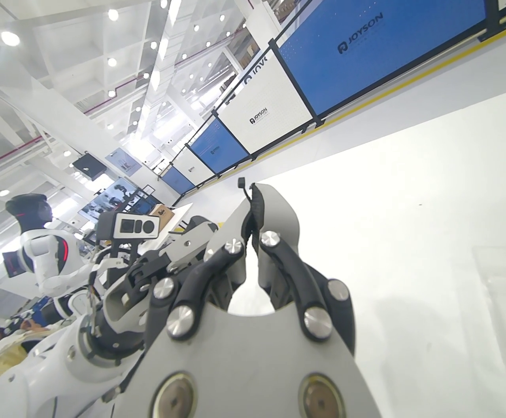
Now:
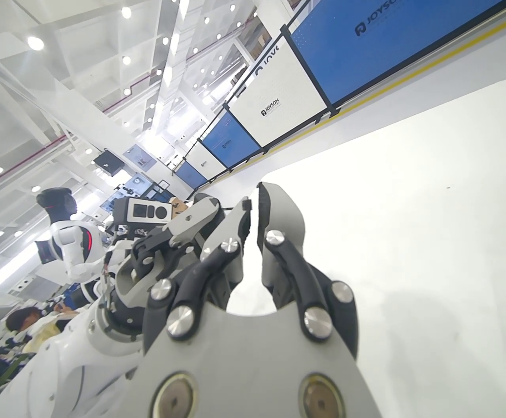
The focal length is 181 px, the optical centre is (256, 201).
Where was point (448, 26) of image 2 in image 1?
[421, 48]
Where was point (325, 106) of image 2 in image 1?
[310, 117]
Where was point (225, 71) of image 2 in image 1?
[214, 77]
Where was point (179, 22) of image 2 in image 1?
[168, 28]
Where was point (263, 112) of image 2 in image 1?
[252, 120]
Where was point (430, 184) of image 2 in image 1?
[408, 198]
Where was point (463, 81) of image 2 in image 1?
[434, 99]
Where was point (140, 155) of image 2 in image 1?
[124, 159]
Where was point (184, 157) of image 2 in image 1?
[171, 162]
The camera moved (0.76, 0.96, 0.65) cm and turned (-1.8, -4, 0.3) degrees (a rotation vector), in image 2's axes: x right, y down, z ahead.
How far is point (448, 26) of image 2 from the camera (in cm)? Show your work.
In image 1: (421, 48)
Lens distortion: too large to triangulate
Estimated depth: about 142.0 cm
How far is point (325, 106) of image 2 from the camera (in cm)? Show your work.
In image 1: (310, 117)
Lens distortion: small
With the camera's turn undone = (310, 117) rotated by (1.8, 4, -0.3) degrees = (325, 108)
Shift in y = 108 - 106 = 2 px, too small to triangulate
Estimated depth: about 228.0 cm
